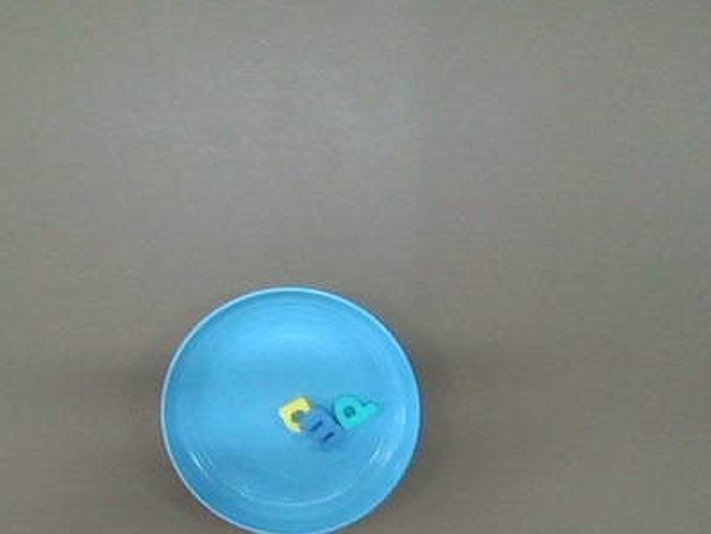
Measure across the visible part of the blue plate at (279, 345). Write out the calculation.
Actual size ≈ 19.7 cm
Opposite edges: (161, 412), (418, 412)
Apparent size = 418 - 161 = 257 px
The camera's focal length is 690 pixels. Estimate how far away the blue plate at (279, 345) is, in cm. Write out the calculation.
Distance = focal length * actual size / apparent size = 690 * 19.7 / 257 = 52.9 cm
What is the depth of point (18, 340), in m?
0.550
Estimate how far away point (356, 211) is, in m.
0.528
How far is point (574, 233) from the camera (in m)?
0.526
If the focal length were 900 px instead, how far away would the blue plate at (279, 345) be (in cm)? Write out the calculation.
Distance = focal length * actual size / apparent size = 900 * 19.7 / 257 = 69.0 cm
